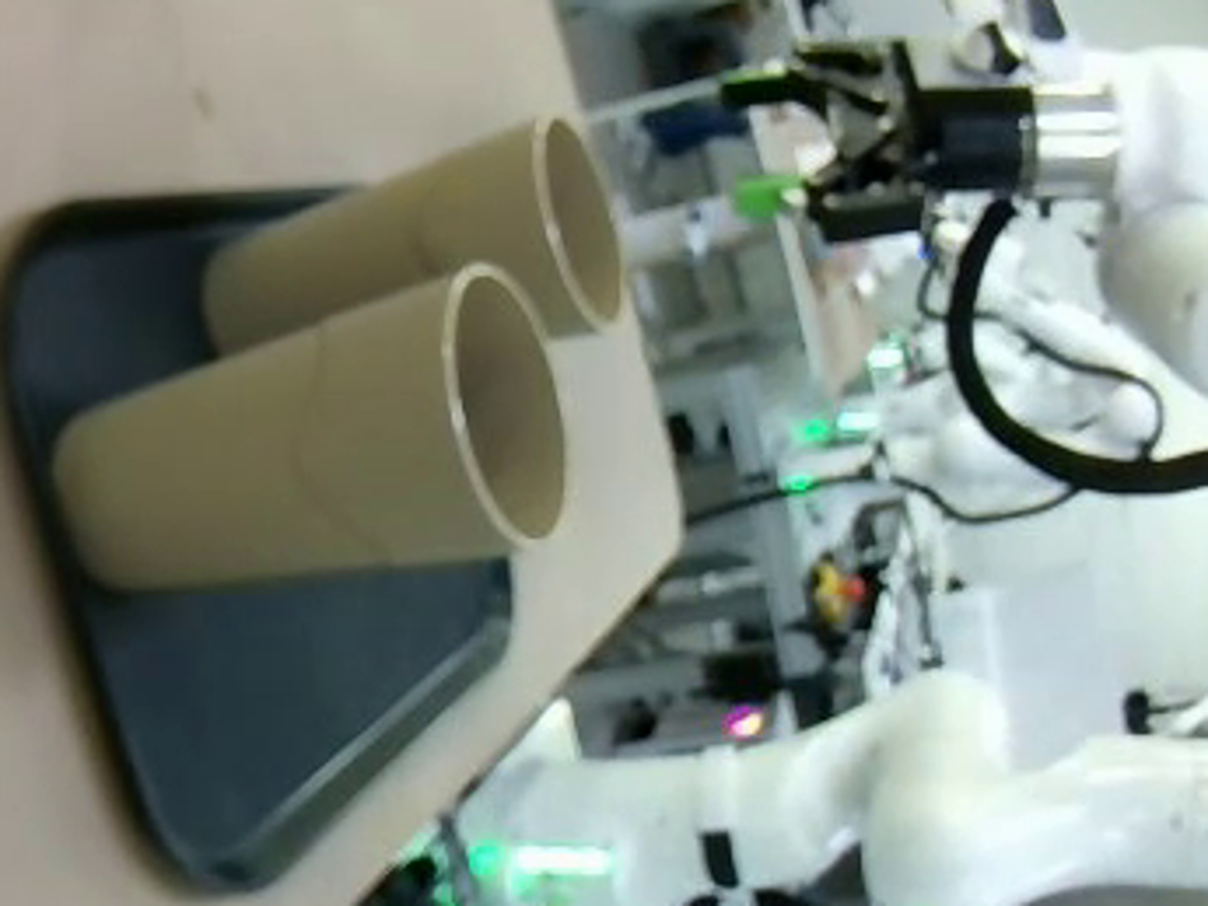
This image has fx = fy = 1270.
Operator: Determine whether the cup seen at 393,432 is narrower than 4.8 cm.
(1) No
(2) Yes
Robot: 1
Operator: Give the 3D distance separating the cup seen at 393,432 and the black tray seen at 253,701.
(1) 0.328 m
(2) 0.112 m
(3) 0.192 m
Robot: 3
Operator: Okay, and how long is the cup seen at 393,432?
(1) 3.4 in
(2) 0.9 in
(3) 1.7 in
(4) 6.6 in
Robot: 4
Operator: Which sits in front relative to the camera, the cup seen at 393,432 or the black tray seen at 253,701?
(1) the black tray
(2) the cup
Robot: 2
